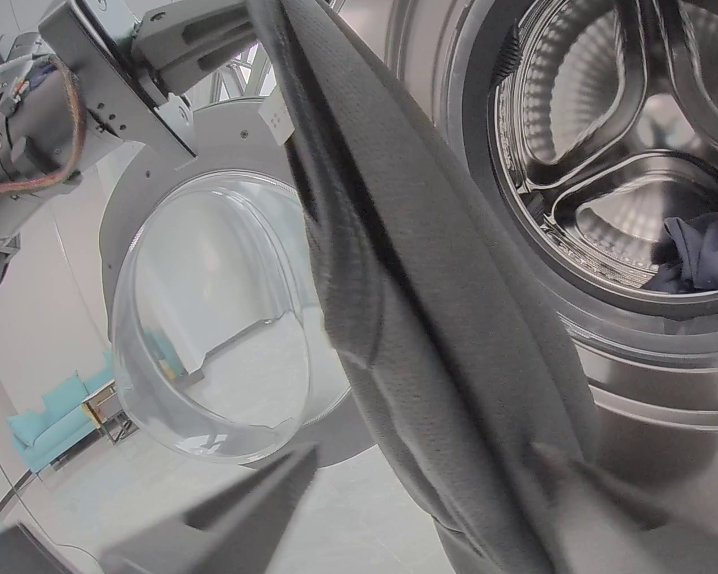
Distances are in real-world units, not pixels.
The spot at (496, 123) lies at a distance from the spot at (156, 355) of about 18.7 inches.
The spot at (495, 174) lies at a distance from the spot at (150, 317) of about 16.3 inches.
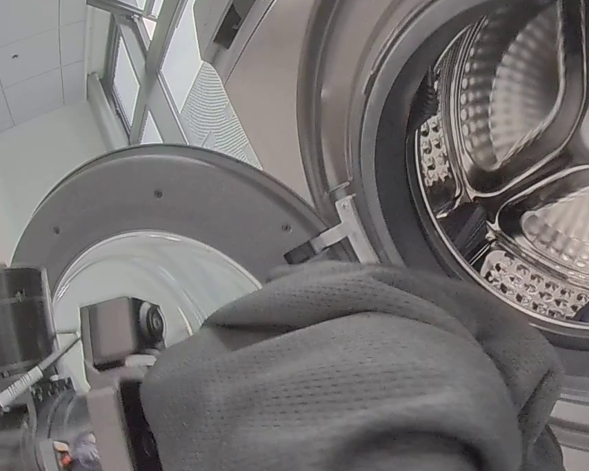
The spot at (516, 48) lies at a distance from the spot at (548, 80) of about 2.7 inches.
The spot at (243, 37) lies at a distance from the spot at (230, 232) of about 7.7 inches.
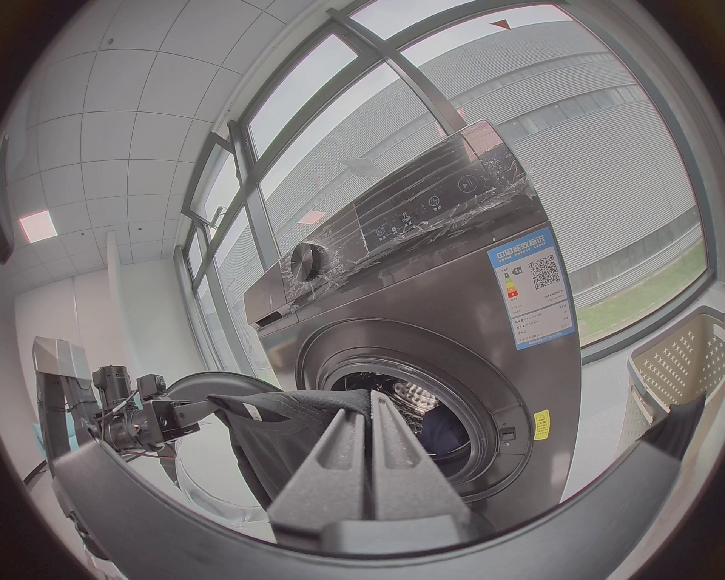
The spot at (342, 344) lies at a distance from the spot at (237, 359) of about 109.6 inches.
The spot at (518, 309) lies at a distance from the spot at (428, 115) of about 44.9 inches.
